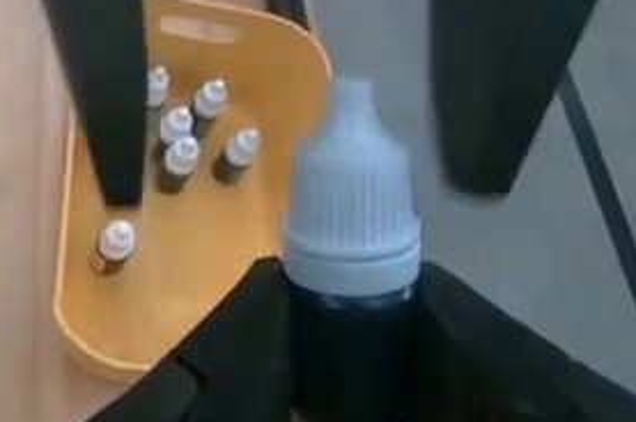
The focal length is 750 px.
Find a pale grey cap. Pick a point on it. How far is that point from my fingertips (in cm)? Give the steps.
Where the fingertips would meet: pixel (342, 302), depth ≈ 10.9 cm
Pale grey cap: pixel (352, 287), depth ≈ 9.3 cm
Forward = object depth - fingertip depth = 9.3 - 10.9 = -1.6 cm
Right of the fingertips ≈ 0.0 cm
Down from the fingertips ≈ -0.4 cm
Straight-line distance = √(forward² + right² + down²) = √((-1.6)² + 0.0² + (-0.4)²) = 1.6 cm
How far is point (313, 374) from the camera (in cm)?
9.7
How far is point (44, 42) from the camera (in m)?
0.46
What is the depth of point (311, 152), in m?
0.10
